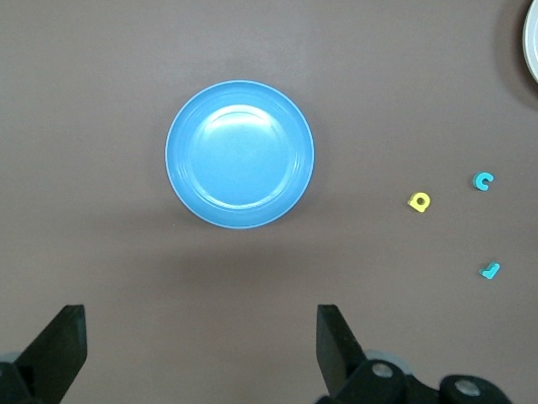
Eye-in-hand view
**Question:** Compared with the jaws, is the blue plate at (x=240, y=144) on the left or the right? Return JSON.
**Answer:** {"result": "right"}

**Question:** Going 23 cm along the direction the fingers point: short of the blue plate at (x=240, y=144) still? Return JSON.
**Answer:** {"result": true}

